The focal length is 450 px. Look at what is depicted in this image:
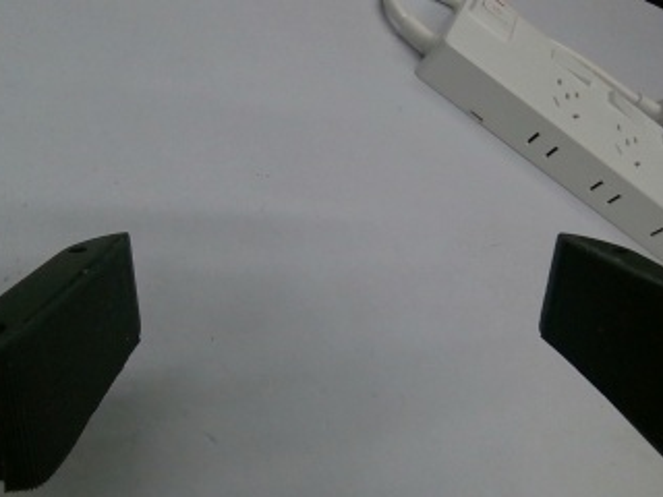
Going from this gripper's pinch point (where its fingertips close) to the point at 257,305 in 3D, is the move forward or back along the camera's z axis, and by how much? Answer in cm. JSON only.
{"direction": "forward", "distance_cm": 2.9}

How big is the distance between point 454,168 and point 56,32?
0.175m

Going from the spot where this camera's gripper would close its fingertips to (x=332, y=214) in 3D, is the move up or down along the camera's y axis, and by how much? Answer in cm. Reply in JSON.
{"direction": "up", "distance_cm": 2.0}

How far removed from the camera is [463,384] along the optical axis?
0.533ft

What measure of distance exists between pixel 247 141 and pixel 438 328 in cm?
10.1

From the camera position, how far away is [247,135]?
17.2 cm

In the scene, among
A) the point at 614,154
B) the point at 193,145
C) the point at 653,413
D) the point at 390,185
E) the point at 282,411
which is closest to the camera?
the point at 653,413

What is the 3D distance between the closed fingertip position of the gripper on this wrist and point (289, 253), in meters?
0.047

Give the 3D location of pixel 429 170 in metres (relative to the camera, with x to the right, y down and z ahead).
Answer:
(0.045, -0.036, 0.210)

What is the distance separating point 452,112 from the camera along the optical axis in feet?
0.792

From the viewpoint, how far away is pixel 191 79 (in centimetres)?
17.3

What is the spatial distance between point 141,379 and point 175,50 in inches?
5.11

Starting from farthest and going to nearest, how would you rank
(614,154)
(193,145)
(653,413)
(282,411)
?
(614,154) > (193,145) > (282,411) > (653,413)

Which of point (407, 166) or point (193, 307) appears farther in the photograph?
point (407, 166)

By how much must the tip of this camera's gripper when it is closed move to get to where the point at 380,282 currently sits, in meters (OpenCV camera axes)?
(0.013, 0.006, 0.054)

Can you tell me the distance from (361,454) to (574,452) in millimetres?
91

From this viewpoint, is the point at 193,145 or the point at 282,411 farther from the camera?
the point at 193,145

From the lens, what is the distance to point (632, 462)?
18.2 cm

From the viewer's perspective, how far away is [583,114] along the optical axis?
251 millimetres

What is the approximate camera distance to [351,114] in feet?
0.671

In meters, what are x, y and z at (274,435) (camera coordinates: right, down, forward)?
(-0.016, 0.053, 0.126)

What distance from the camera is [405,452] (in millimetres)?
141

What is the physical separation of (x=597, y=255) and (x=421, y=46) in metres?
0.199

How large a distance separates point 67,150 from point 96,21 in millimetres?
63

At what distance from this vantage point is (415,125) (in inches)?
8.73

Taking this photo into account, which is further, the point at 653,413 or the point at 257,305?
the point at 257,305

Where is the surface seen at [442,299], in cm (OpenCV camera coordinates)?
(4.3, 2.0, 17.7)
